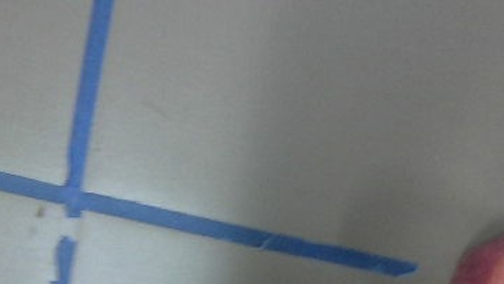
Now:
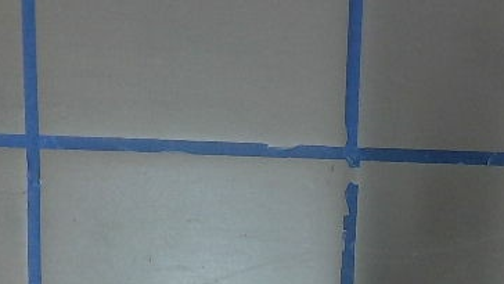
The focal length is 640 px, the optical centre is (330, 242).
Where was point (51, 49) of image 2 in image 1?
out of view
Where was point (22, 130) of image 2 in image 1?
out of view
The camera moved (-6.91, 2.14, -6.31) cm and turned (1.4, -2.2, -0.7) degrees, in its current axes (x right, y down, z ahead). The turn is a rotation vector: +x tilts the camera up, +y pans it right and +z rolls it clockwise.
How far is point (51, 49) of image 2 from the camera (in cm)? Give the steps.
Match in image 1: out of view, so can't triangulate
Estimated depth ≈ 46.5 cm
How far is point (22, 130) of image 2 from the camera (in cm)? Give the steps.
Match in image 1: out of view, so can't triangulate
Estimated depth ≈ 47.3 cm
